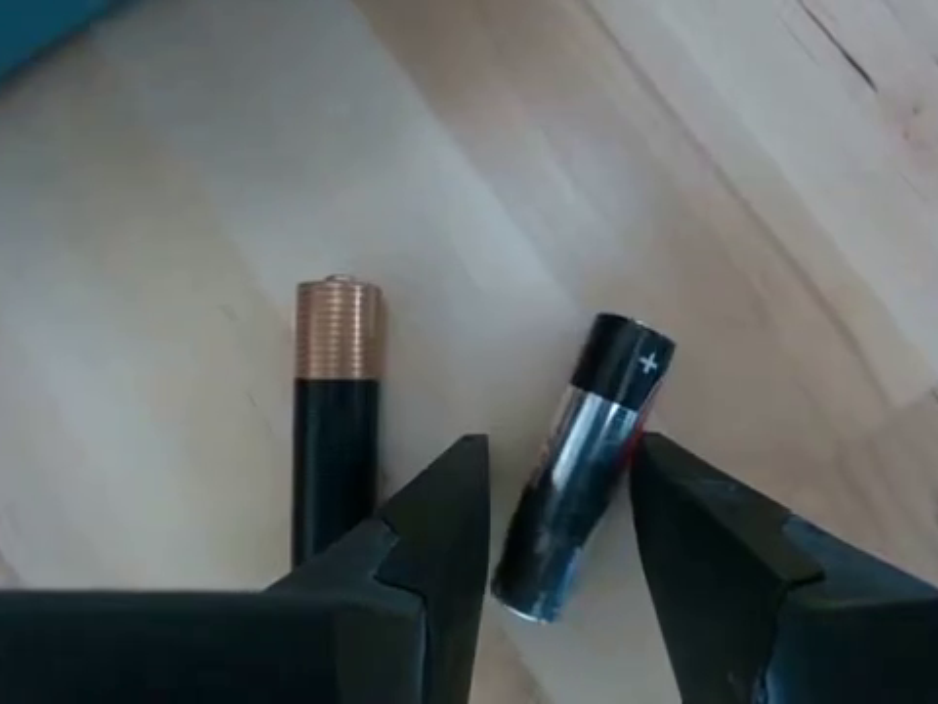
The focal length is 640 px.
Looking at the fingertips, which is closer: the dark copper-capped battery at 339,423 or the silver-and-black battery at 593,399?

In the comparison of the dark copper-capped battery at 339,423 and the silver-and-black battery at 593,399, the gripper's nearest is the silver-and-black battery.

